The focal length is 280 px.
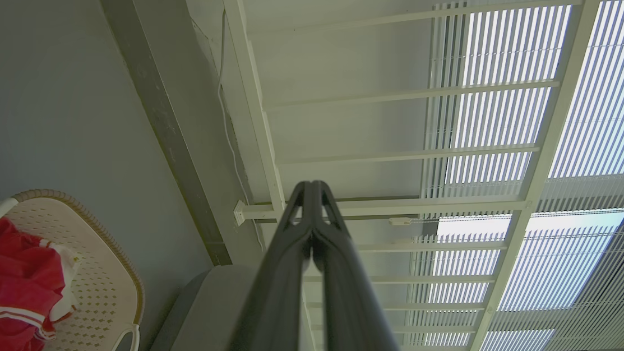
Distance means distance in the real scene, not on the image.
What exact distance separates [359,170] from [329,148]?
143mm

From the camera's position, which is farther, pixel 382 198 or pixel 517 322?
pixel 517 322

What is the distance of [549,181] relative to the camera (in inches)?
39.86

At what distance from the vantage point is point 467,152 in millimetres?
820

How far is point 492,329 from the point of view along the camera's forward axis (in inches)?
56.64

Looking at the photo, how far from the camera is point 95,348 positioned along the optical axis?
38.7 cm

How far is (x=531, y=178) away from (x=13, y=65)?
124.0cm

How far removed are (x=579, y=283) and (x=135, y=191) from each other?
180.9 cm

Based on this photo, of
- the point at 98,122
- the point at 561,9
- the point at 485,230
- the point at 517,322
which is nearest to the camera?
the point at 98,122

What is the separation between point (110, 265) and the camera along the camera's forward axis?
414 millimetres

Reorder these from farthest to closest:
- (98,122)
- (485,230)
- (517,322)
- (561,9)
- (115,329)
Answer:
1. (517,322)
2. (485,230)
3. (561,9)
4. (98,122)
5. (115,329)

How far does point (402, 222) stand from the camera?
106.0 centimetres

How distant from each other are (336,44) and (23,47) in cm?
76.3

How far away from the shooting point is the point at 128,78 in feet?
1.998

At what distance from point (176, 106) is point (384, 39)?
652 mm

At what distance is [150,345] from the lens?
2.030 feet

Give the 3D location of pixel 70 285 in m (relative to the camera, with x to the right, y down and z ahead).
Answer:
(-0.389, 0.178, 0.409)

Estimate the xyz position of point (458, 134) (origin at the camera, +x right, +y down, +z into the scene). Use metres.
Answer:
(0.452, -0.127, 0.856)

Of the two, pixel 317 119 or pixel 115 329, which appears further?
pixel 317 119

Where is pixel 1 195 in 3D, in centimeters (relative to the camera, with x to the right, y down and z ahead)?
(-45.1, 3.0, 35.5)

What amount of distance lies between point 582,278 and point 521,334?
0.456 metres

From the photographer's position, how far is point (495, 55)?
2.518ft

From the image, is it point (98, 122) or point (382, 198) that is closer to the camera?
point (98, 122)
